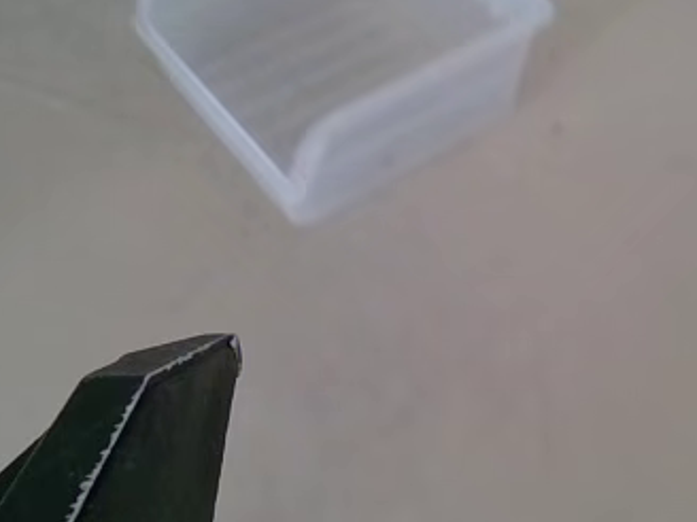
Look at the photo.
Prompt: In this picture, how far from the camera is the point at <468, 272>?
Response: 27.0 centimetres

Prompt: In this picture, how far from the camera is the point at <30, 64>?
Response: 32.2 centimetres

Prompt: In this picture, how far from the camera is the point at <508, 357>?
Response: 25.2 centimetres

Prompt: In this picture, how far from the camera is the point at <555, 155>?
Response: 29.7 centimetres

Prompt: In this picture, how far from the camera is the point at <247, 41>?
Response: 32.8 centimetres

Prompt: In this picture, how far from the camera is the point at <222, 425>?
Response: 10.2 centimetres

